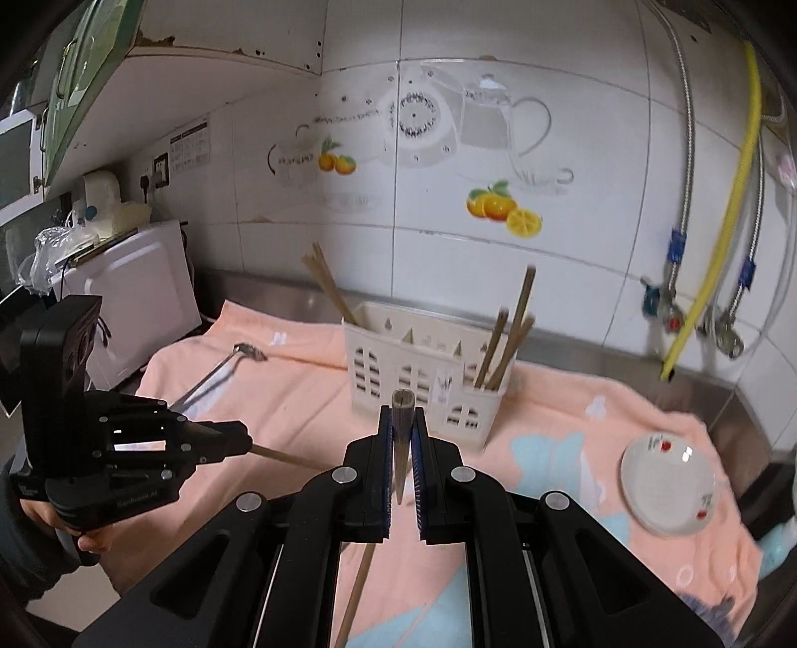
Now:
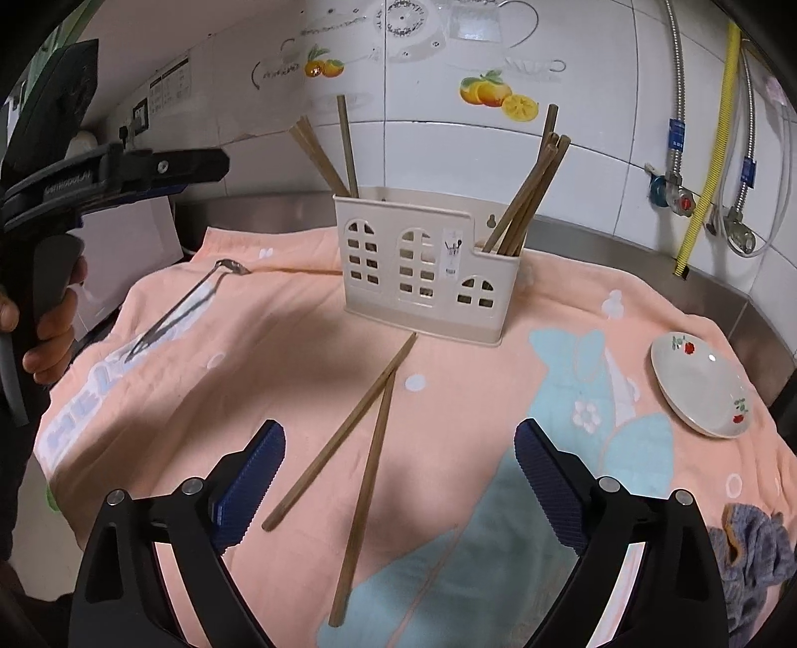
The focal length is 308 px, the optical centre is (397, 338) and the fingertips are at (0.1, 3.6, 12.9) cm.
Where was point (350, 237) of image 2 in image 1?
[356, 358]
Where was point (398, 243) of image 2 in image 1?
[398, 372]
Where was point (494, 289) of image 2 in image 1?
[479, 415]
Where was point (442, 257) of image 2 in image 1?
[435, 388]
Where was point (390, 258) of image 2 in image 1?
[391, 382]
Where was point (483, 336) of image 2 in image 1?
[468, 446]
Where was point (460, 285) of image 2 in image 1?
[449, 410]
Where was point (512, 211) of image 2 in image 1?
[495, 362]
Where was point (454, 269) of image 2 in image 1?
[445, 398]
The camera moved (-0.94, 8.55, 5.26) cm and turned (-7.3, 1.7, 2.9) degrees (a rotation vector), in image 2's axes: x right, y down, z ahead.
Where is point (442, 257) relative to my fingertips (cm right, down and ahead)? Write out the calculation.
Match in image 1: (435, 388)
Lens distortion: small
Corrected for the turn = (435, 388) rotated by (7.3, -1.7, -2.9) degrees = (427, 347)
Parallax in y = 347 - 257 = 90 px
Pixels from centre = 347 - 338 = 9 px
Depth = (focal length · move down - pixels from centre · move ahead) / parallax = (308 · 8.55 - 9 · 5.26) / 90 = (2633.4 - 47.34) / 90 = 2586.06 / 90 = 28.7 cm
Right of the camera ≈ 4.3 cm
Down from the camera ≈ -7.8 cm
Offset = (right, down, depth) - fingertips = (4.3, -7.8, 28.7) - (0.1, 3.6, 12.9) = (4.2, -11.4, 15.8) cm
Between the fingers? no
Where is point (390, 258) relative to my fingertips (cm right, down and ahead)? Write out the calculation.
Match in image 1: (391, 382)
Lens distortion: small
Corrected for the turn = (391, 382) rotated by (7.3, -1.7, -2.9) degrees = (383, 343)
Parallax in y = 343 - 258 = 85 px
Pixels from centre = 343 - 338 = 5 px
Depth = (focal length · move down - pixels from centre · move ahead) / parallax = (308 · 8.55 - 5 · 5.26) / 85 = (2633.4 - 26.3) / 85 = 2607.1 / 85 = 30.7 cm
Right of the camera ≈ -0.7 cm
Down from the camera ≈ -8.2 cm
Offset = (right, down, depth) - fingertips = (-0.7, -8.2, 30.7) - (0.1, 3.6, 12.9) = (-0.8, -11.8, 17.8) cm
Between the fingers? no
